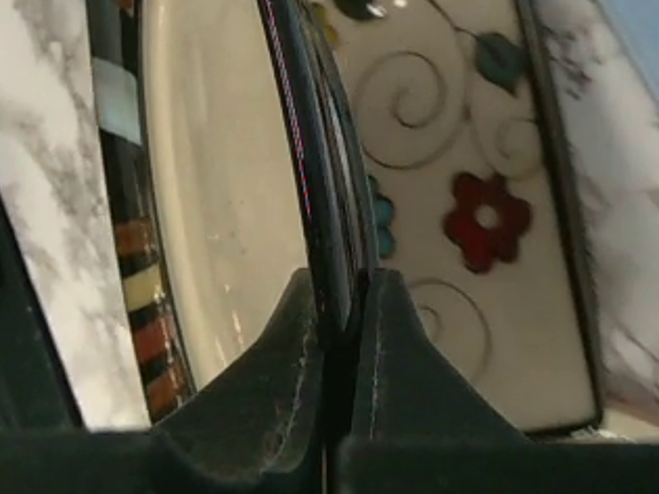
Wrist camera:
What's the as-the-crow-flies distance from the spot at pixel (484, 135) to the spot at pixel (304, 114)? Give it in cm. about 20.1 cm
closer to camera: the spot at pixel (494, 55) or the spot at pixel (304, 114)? the spot at pixel (304, 114)
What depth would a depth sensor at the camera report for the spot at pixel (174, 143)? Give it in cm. about 26.0 cm
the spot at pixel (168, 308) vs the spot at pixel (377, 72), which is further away the spot at pixel (377, 72)
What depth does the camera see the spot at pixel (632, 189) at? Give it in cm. about 33.1 cm
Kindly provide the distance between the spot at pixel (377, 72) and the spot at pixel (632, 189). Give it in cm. about 11.6 cm
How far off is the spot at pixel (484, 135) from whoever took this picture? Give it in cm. about 30.1 cm
